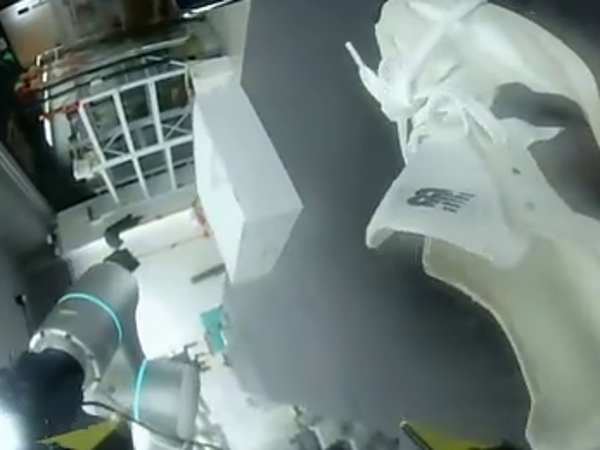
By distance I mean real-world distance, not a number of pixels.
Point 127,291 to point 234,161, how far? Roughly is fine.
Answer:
28 centimetres
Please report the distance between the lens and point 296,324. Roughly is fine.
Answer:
84 centimetres
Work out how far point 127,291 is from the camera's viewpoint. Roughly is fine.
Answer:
47 centimetres
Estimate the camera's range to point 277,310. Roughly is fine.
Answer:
98 centimetres
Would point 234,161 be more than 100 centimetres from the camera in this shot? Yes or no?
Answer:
No
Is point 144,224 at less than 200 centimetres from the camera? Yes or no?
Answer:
No
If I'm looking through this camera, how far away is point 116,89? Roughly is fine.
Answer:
304 centimetres
